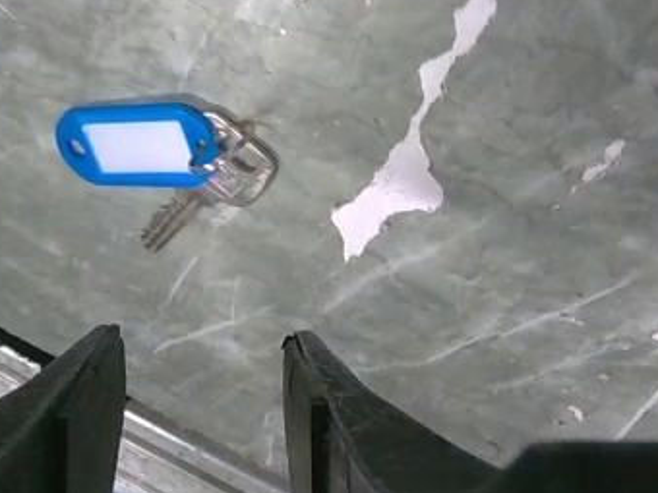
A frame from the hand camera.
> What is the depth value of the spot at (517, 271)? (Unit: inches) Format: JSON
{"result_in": 7.0}
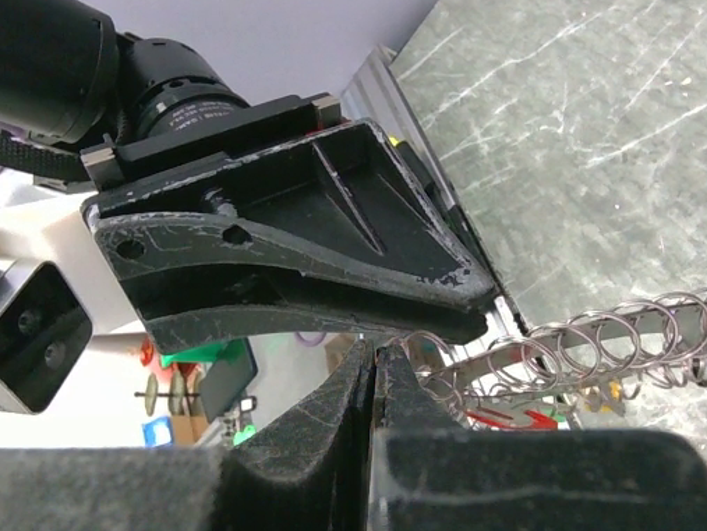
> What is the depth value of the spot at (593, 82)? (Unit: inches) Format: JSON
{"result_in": 17.8}
